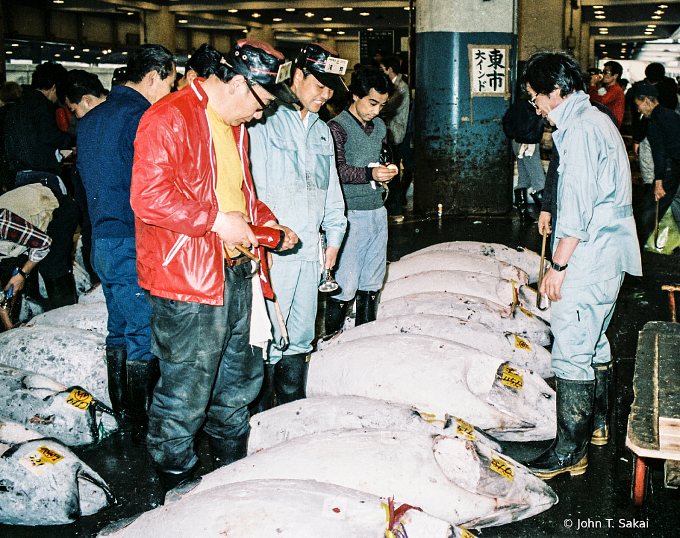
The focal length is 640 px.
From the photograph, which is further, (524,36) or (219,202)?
(524,36)

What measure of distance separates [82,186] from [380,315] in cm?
304

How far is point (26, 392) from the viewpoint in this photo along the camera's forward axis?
3080 mm

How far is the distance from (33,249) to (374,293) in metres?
2.40

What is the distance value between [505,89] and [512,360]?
19.8 feet

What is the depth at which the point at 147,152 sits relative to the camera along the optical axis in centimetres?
210

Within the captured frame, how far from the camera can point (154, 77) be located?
3164 mm

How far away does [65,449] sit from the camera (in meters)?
2.58

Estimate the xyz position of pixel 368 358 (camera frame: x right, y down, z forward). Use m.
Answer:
(0.14, 0.43, 3.08)

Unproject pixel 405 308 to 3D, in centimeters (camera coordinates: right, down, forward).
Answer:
(41, 25, 405)

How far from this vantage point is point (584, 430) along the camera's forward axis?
2846mm

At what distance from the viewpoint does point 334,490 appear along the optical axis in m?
1.93

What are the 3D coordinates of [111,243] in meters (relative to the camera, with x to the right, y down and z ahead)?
(-1.07, -0.12, 3.03)

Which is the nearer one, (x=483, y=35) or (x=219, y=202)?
(x=219, y=202)

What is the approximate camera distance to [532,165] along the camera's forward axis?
27.1ft

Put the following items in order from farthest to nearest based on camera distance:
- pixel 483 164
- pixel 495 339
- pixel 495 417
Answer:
pixel 483 164 → pixel 495 339 → pixel 495 417

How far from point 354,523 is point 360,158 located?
250 cm

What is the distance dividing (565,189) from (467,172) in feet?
21.2

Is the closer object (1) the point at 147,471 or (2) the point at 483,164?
(1) the point at 147,471

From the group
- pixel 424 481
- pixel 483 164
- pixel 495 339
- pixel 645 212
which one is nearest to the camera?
pixel 424 481

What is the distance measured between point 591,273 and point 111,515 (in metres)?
2.20

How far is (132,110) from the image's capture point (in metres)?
2.99

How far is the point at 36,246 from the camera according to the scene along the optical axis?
4.47 metres
